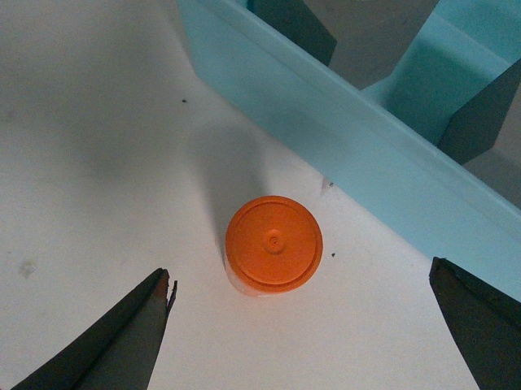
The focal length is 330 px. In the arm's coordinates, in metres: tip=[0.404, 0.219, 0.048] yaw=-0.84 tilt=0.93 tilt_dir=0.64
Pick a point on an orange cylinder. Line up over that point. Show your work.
Orange cylinder: pixel (273, 244)
Spot straight below the gripper: (264, 290)
Offset right in the image: about 0.004 m
Offset up in the image: about 0.021 m
Image right, in the arm's axes = (cos(yaw), sin(yaw)) = (cos(-0.84), sin(-0.84)) = (0.667, -0.745)
Image up, in the arm's axes = (-sin(yaw), cos(yaw)) = (0.745, 0.667)
Move = offset right * image right + offset up * image up = 0.004 * (0.667, -0.745) + 0.021 * (0.745, 0.667) = (0.018, 0.011) m
Target = tip + move = (0.404, 0.219) + (0.018, 0.011) = (0.422, 0.230) m
Distance to move = sqrt(0.018^2 + 0.011^2) = 0.021 m
Lined up already (within 0.02 m)? 0.021 >= 0.02, so no
